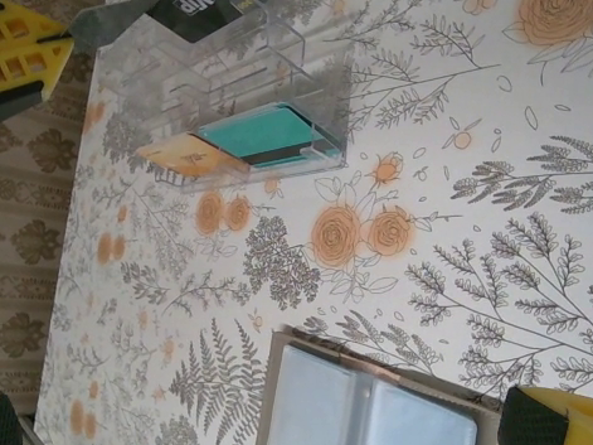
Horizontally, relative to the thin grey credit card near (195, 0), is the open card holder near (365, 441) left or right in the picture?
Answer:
Right.
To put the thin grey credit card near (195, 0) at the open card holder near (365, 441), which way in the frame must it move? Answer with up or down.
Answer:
Down.
